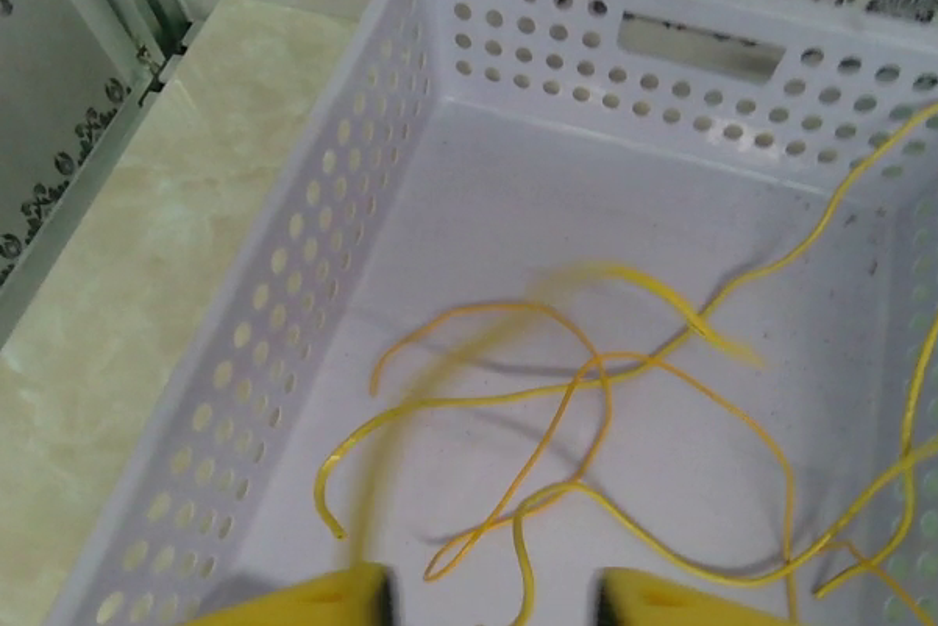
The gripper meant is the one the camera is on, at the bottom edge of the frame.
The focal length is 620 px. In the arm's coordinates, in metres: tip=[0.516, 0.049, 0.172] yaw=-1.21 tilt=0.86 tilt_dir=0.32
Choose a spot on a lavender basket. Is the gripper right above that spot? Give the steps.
Lavender basket: pixel (392, 180)
Going straight down, the gripper lands at: (475, 620)
Gap right in the image ≈ -0.042 m
Gap up in the image ≈ 0.192 m
Image right, in the arm's axes = (cos(yaw), sin(yaw)) = (cos(-1.21), sin(-1.21)) = (0.353, -0.936)
Image up, in the arm's axes = (-sin(yaw), cos(yaw)) = (0.936, 0.353)
Move = gap right · image right + gap up · image up = -0.042 · (0.353, -0.936) + 0.192 · (0.936, 0.353) = (0.165, 0.107) m
New position = tip + move = (0.516, 0.049) + (0.165, 0.107) = (0.681, 0.156) m
Length of the move = √(0.165² + 0.107²) = 0.197 m
Lined up (within 0.02 m)? 0.197 ≥ 0.02, so no
